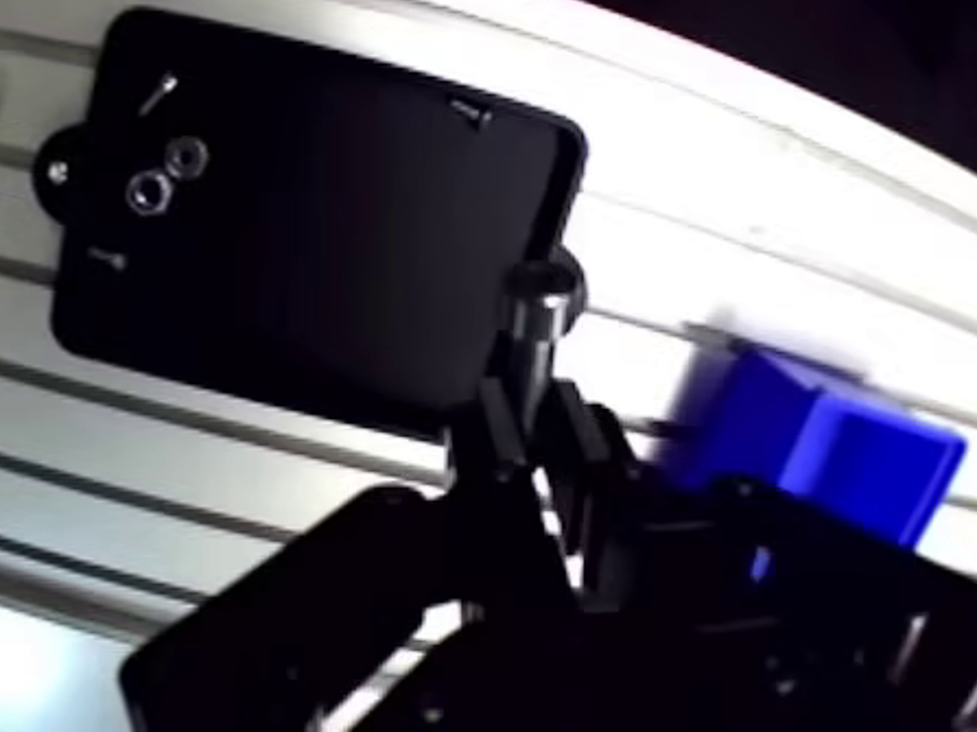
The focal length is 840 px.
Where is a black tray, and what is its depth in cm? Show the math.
Location: (309, 239)
Opposite edges: (266, 402), (353, 54)
Span in pixels = √((353 - 266)² + (402 - 54)²) = 359 px
True span ≈ 15.3 cm
Distance from the camera = focal length × true span / span in pixels = 840 × 15.3 / 359 = 35.8 cm
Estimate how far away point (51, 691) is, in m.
0.42
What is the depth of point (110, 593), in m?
0.41
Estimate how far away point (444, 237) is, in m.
0.35
